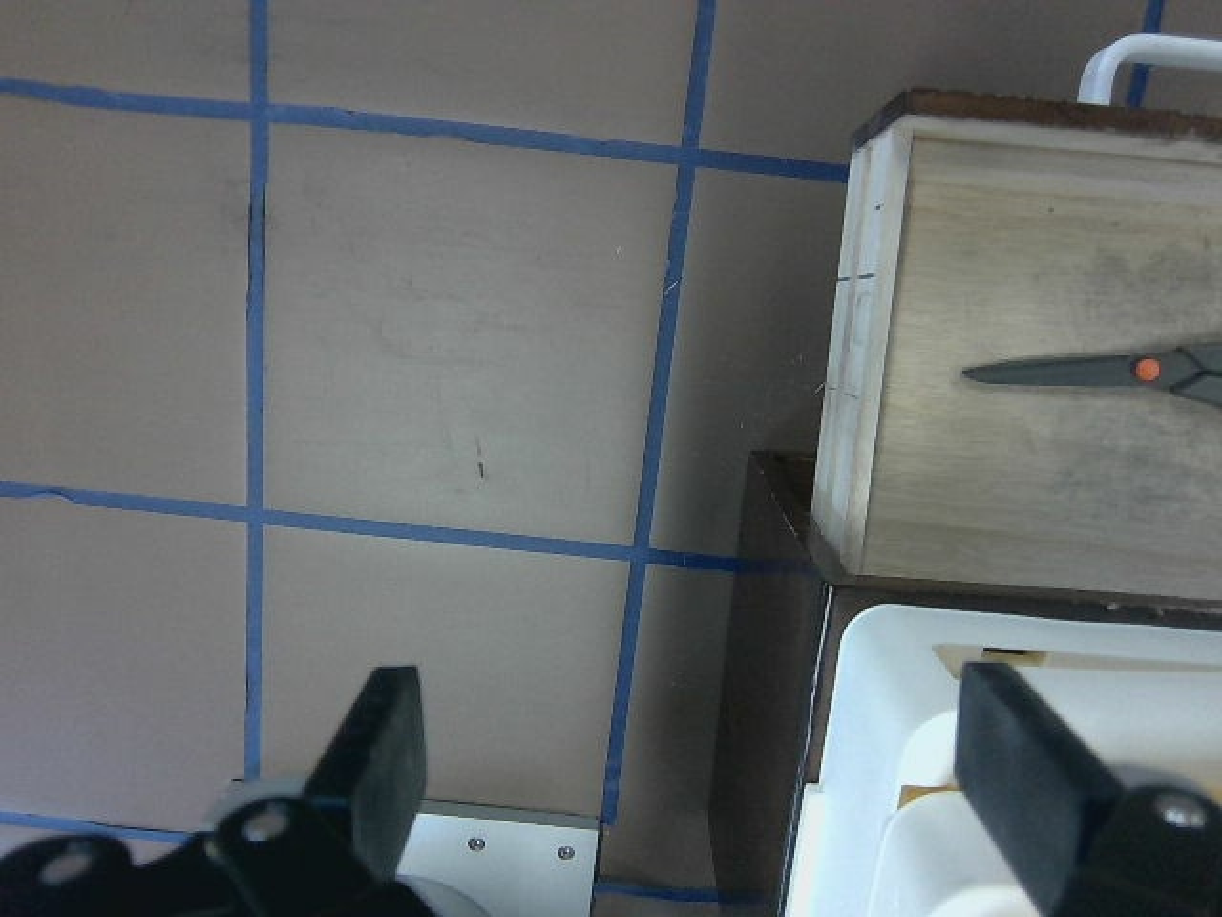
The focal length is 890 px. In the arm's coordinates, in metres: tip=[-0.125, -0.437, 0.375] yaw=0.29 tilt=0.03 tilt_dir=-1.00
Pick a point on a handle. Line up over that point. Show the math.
Handle: at (1135, 48)
Spot straight below the gripper: (654, 369)
Offset right in the image ≈ 0.186 m
Offset up in the image ≈ 0.144 m
Image right, in the arm's axes = (cos(yaw), sin(yaw)) = (cos(0.29), sin(0.29)) = (0.958, 0.286)
Image up, in the arm's axes = (-sin(yaw), cos(yaw)) = (-0.286, 0.958)
Move = offset right × image right + offset up × image up = 0.186 × (0.958, 0.286) + 0.144 × (-0.286, 0.958) = (0.137, 0.191) m
New position = tip + move = (-0.125, -0.437) + (0.137, 0.191) = (0.012, -0.246) m
Distance to move = √(0.137² + 0.191²) = 0.235 m
Lined up already (within 0.02 m)? 0.235 ≥ 0.02, so no
